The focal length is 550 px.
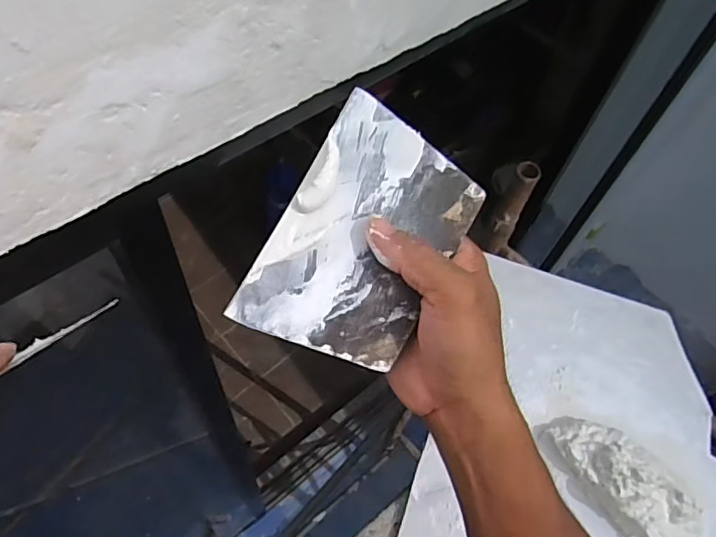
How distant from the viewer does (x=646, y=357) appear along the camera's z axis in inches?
32.19

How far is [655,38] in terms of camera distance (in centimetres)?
202.9

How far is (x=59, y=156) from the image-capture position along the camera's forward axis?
0.38m

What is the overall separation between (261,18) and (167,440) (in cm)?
225.5

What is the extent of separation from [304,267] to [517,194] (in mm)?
606

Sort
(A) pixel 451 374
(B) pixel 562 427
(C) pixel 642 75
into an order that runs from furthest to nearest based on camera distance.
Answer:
(C) pixel 642 75 > (B) pixel 562 427 > (A) pixel 451 374

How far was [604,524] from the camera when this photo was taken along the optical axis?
0.69m

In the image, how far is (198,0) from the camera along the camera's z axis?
1.203 feet

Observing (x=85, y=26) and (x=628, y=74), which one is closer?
(x=85, y=26)

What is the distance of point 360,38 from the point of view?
516mm

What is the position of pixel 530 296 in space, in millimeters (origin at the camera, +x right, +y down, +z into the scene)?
(263, 43, 845)

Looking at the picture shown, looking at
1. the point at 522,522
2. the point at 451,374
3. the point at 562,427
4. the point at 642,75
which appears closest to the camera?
the point at 451,374

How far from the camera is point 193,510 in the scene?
234.0 cm

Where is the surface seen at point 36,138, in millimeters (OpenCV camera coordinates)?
(-214, -87, 355)

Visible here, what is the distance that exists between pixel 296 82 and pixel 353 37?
0.224ft

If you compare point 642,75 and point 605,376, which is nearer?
point 605,376

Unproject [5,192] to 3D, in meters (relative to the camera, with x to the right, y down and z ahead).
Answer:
(-0.243, -0.052, 0.367)

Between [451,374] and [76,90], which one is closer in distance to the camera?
[451,374]

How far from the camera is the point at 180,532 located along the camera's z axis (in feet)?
7.61

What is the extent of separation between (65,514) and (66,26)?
7.462 feet

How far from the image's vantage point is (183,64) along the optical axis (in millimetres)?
395

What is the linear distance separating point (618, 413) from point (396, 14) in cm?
59.4

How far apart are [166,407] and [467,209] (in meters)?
2.35
